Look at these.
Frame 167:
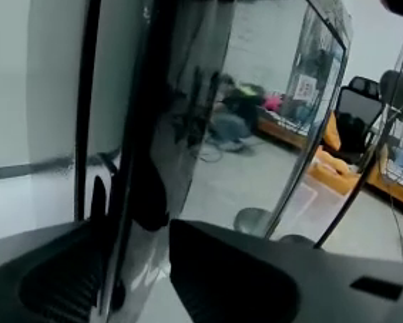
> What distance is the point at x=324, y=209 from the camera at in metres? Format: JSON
{"result_m": 1.59}
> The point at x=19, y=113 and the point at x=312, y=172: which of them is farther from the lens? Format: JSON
{"result": "point at x=312, y=172"}
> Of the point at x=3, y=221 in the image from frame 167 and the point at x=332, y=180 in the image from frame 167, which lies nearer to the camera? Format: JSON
{"result": "point at x=3, y=221 in the image from frame 167"}
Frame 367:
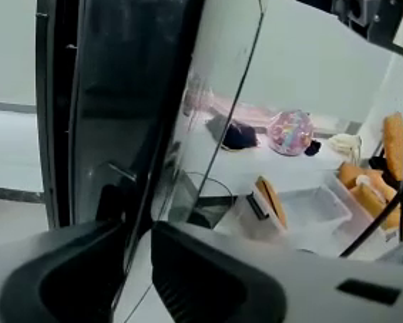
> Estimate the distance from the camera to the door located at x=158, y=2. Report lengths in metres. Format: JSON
{"result_m": 0.07}
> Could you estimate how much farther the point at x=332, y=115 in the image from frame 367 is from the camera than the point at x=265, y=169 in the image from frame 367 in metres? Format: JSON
{"result_m": 0.35}
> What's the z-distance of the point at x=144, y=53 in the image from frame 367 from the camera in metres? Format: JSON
{"result_m": 0.07}
